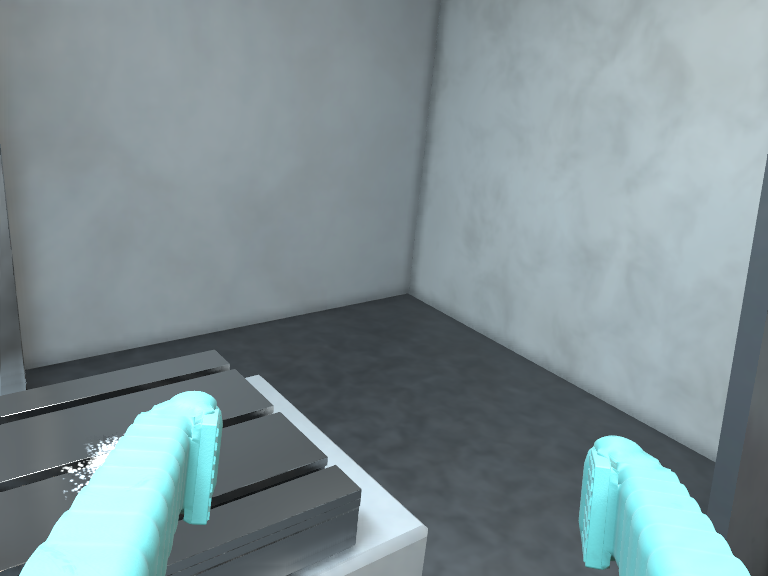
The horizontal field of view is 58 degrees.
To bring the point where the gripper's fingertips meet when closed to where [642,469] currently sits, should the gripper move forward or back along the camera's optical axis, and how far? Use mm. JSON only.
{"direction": "back", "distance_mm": 28}

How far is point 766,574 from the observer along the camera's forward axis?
72.9cm

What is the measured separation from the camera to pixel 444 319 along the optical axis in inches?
81.00

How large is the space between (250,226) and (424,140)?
1.957 ft

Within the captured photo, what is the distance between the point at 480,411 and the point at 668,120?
742mm

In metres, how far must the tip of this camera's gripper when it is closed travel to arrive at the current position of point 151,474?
0.13

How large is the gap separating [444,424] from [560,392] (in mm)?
354

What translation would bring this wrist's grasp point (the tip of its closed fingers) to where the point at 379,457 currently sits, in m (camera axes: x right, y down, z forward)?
(-0.015, 0.259, 1.088)

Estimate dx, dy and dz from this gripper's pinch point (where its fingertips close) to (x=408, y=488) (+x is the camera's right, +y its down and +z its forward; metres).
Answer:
(0.039, 0.297, 1.004)

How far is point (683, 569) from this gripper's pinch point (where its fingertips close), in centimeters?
14.7

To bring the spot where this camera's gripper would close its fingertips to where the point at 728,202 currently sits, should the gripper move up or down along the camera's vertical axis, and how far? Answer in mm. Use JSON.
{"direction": "up", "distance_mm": 245}

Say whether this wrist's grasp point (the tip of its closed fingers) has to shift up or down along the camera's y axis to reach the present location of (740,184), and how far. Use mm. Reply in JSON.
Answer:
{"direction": "up", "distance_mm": 277}

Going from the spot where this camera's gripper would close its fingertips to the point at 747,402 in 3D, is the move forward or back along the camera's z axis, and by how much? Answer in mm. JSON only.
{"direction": "forward", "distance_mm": 311}

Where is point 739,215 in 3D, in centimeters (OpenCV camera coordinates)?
(69.3, -14.1, 135.6)

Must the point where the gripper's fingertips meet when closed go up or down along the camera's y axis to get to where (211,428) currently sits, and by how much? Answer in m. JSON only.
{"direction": "up", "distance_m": 0.025}

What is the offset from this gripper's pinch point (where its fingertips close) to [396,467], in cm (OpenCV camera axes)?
(1.8, 27.2, 106.2)

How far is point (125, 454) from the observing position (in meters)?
0.21

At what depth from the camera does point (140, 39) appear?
1.48 m

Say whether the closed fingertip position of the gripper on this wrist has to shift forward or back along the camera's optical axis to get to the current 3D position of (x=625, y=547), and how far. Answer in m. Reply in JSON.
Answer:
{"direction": "back", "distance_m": 0.070}

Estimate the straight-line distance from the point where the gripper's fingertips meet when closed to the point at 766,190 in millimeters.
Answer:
437
